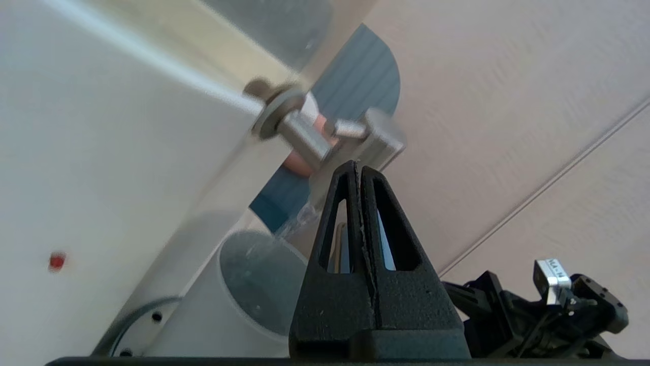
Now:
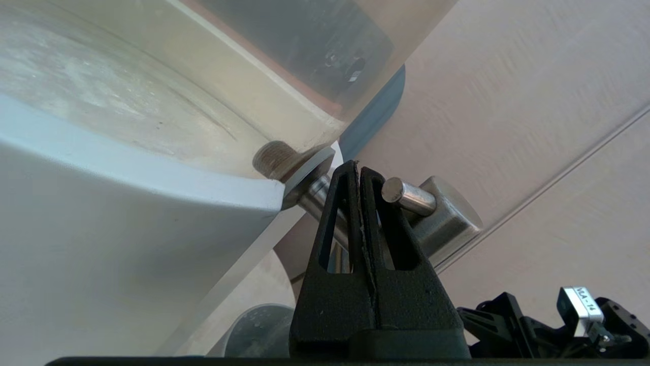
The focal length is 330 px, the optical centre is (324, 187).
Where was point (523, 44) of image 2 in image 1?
[512, 54]
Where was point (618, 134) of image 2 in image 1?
[607, 139]
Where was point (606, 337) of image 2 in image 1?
[573, 300]
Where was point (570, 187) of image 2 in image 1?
[563, 191]
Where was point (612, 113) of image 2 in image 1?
[600, 118]
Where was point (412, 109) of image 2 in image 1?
[409, 116]
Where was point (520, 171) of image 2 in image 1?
[514, 175]
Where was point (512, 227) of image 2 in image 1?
[508, 231]
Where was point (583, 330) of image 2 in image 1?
[554, 297]
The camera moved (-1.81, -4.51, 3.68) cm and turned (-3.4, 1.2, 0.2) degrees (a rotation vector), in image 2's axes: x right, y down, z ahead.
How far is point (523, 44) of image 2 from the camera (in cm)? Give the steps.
Same point in image 1: (512, 54)
Lens distortion: small
Without the rotation = (512, 54) rotated by (3.4, -1.2, -0.2) degrees = (507, 32)
Shift in x = 507 - 523 = -16 px
Pixels from centre = 507 - 324 = 183 px
Depth = (focal length * move right - pixels from centre * move ahead) / shift = (330 * (-1.81) - 183 * 3.68) / (-16) = (-597.3 - 673.44) / (-16) = -1270.74 / (-16) = 79.4 cm
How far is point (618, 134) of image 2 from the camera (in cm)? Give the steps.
Same point in image 1: (607, 139)
Lens distortion: small
Without the rotation = (607, 139) rotated by (3.4, -1.2, -0.2) degrees = (598, 119)
Shift in x = 598 - 618 = -20 px
Pixels from centre = 598 - 324 = 274 px
Depth = (focal length * move right - pixels from centre * move ahead) / shift = (330 * (-1.81) - 274 * 3.68) / (-20) = (-597.3 - 1008.32) / (-20) = -1605.62 / (-20) = 80.3 cm
